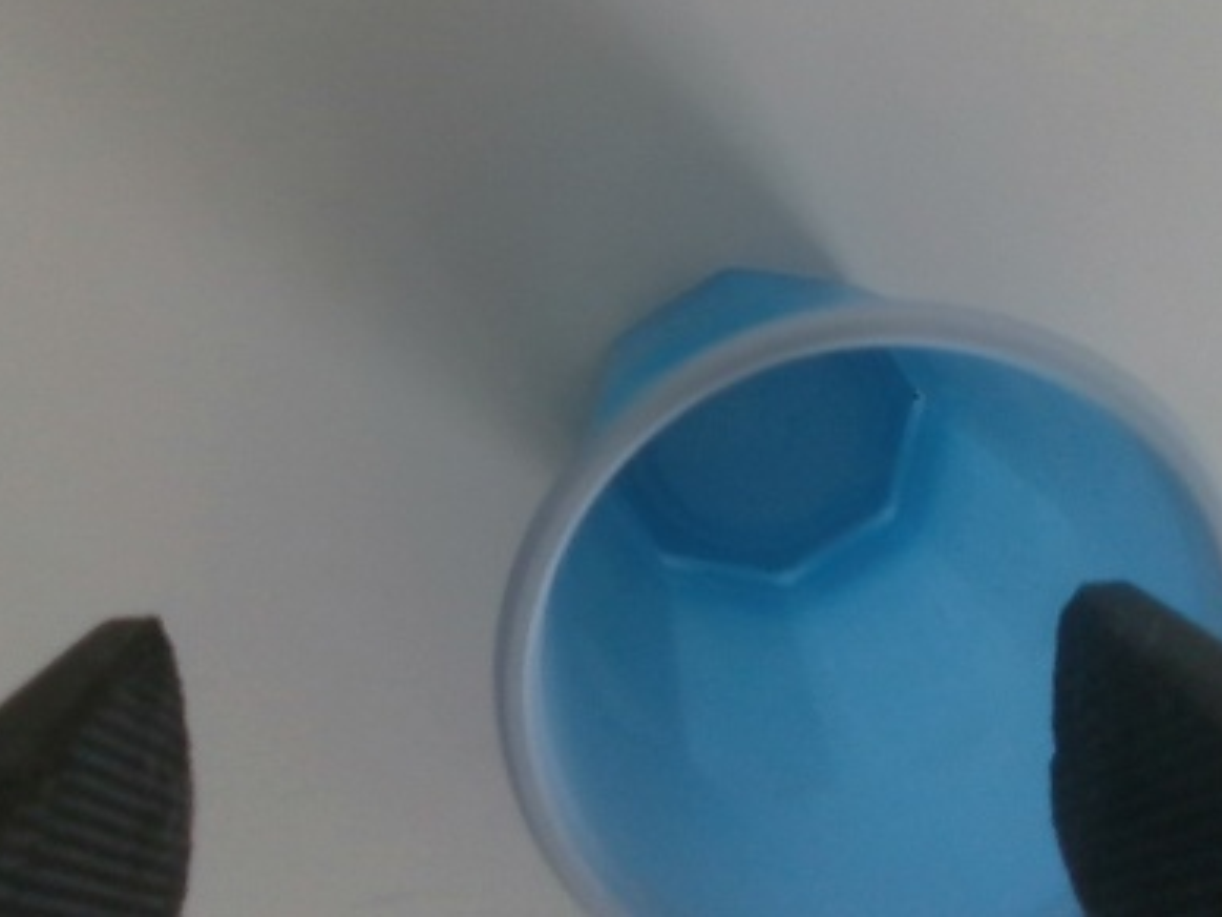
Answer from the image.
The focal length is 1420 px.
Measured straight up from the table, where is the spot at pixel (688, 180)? 0.0 in.
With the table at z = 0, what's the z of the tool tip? 3.7 in.
